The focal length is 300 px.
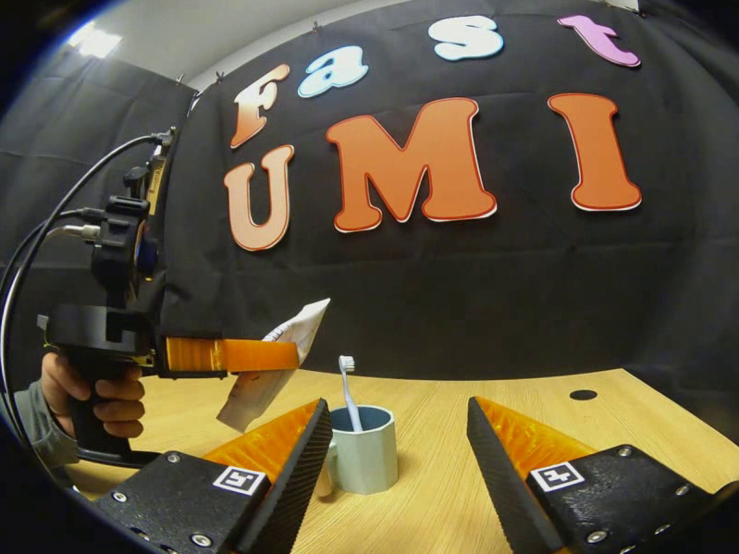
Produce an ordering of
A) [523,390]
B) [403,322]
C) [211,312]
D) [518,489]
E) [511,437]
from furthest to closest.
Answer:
[211,312], [403,322], [523,390], [511,437], [518,489]

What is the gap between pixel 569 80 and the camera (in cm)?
38.0

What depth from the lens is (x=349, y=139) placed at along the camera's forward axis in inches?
24.43

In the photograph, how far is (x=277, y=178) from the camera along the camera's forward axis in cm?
73.9

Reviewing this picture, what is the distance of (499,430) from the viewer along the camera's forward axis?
10.2cm

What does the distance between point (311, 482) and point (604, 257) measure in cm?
60.6

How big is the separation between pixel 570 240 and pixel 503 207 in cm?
15.1

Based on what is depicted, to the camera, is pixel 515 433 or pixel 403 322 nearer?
pixel 515 433

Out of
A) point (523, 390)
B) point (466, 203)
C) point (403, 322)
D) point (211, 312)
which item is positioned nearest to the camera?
point (523, 390)

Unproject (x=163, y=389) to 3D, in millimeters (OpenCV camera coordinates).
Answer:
(-486, 292, 514)

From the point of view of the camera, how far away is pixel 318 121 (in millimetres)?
657

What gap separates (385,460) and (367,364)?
1.570 ft

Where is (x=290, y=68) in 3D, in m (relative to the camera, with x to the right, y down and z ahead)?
(-0.267, -0.738, 0.686)

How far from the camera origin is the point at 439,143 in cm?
53.5

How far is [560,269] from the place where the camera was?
48.8 cm

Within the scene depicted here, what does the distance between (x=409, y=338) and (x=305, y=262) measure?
334mm

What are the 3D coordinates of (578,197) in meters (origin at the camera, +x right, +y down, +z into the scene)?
(0.392, -0.174, 0.441)

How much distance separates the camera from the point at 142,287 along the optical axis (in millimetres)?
731

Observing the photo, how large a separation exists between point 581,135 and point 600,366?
55.1 cm

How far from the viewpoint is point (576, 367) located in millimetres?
492

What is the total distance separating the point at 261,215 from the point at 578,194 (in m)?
0.78

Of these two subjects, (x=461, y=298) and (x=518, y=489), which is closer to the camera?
(x=518, y=489)

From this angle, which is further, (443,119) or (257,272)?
(257,272)
